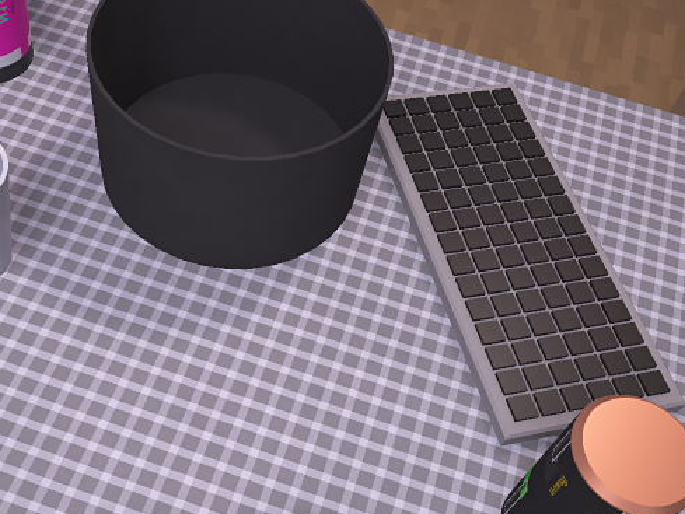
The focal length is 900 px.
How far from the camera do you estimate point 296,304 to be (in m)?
0.617

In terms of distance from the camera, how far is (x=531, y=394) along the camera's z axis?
1.932ft

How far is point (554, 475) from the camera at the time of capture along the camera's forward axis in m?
0.470

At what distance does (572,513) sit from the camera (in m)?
0.463

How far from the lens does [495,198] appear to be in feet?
2.248

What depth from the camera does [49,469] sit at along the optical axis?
517 mm

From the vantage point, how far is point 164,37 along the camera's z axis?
2.227ft

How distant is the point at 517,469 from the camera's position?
570mm

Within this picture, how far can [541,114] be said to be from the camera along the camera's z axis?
2.520ft
